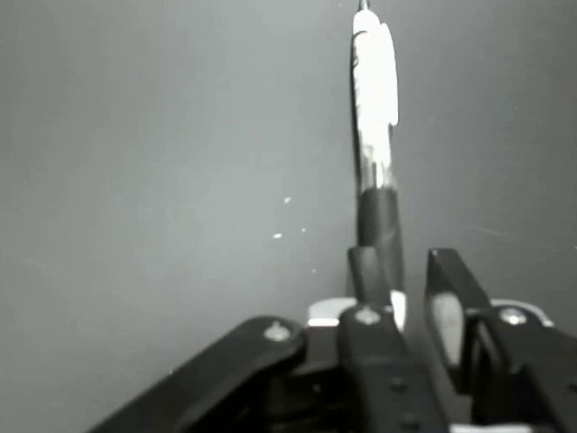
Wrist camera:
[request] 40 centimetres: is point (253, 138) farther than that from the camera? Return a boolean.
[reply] False
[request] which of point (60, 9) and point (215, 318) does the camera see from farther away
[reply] Point (60, 9).
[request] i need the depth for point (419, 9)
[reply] 24.5 centimetres.
